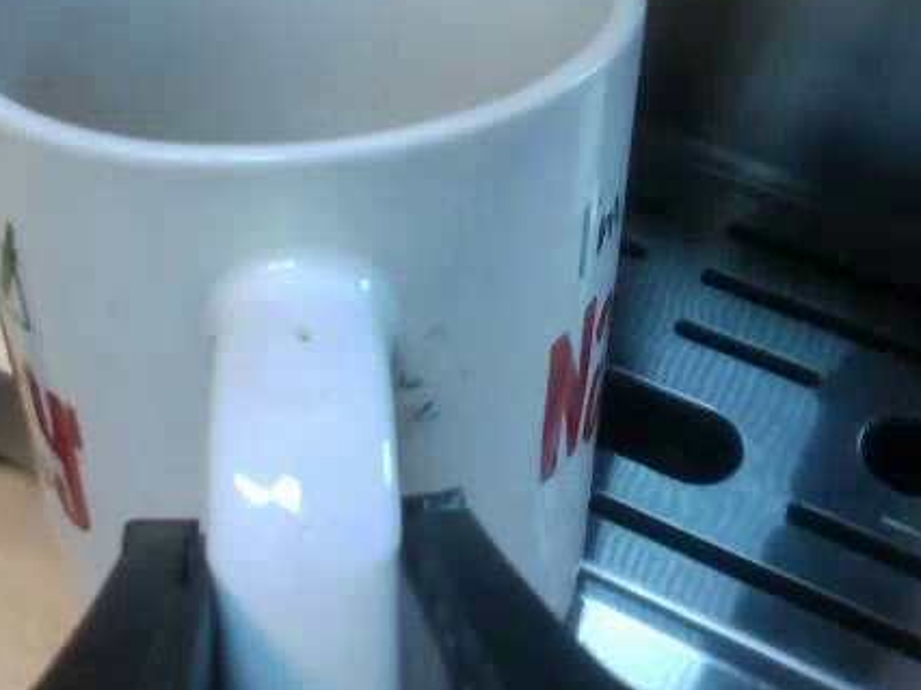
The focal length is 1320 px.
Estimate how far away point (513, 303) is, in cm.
14.3
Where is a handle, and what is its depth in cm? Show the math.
Location: (301, 455)
Endpoints: (204, 529), (398, 529)
Apparent size = 398 - 204 = 194 px
True size ≈ 1.5 cm
Distance from the camera = focal length · true size / apparent size = 1320 · 1.5 / 194 = 10.2 cm
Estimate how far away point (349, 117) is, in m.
0.195
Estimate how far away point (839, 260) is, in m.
0.284
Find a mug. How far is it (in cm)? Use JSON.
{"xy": [288, 89], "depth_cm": 19.5}
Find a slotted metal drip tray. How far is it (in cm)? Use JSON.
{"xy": [788, 392], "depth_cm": 26.4}
